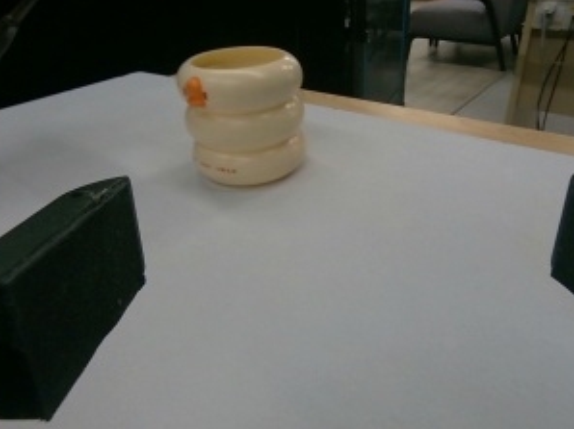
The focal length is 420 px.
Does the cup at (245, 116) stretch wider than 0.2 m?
No
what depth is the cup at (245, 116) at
32.7 cm
